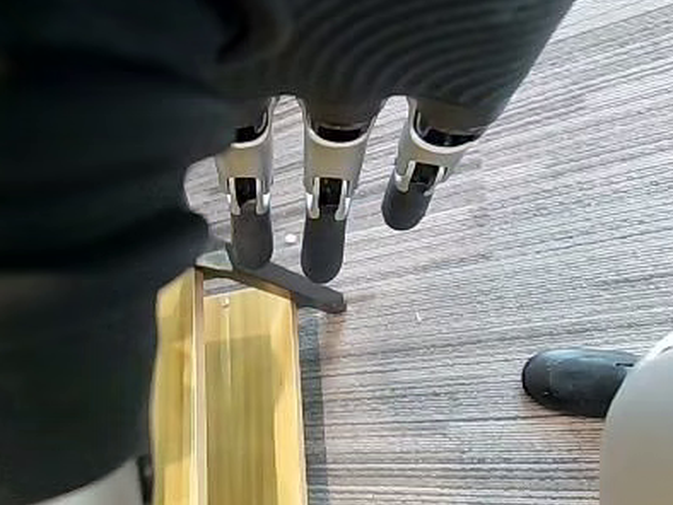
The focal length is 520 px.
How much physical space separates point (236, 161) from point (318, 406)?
552 mm

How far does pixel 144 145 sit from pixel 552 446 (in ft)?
1.863

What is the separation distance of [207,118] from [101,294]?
0.068 feet

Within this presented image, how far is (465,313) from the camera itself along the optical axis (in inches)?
22.97

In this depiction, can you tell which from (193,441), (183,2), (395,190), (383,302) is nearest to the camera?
(183,2)

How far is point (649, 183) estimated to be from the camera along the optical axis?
53.9 centimetres

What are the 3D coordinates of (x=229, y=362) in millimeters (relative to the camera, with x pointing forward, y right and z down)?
(561, -120, 123)

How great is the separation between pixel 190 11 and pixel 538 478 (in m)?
0.579

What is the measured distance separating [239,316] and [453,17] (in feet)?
1.735

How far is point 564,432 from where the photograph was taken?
1.717 feet

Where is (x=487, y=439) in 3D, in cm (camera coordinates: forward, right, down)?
(54.9, 15.7, 19.6)

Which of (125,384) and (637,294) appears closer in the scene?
(125,384)

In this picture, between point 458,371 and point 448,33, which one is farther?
point 458,371

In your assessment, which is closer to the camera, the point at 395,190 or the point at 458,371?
the point at 395,190

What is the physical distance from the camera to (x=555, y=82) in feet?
1.955

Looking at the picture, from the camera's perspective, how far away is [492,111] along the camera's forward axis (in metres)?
0.103

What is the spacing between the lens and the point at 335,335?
641 millimetres

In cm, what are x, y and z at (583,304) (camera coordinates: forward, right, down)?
(54.0, 24.4, 5.3)

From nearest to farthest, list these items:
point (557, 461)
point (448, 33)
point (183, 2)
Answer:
point (183, 2)
point (448, 33)
point (557, 461)

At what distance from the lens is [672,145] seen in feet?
1.768

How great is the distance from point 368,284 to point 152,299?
0.585 meters

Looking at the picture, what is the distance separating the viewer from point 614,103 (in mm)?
568

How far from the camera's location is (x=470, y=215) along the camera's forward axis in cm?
60.2
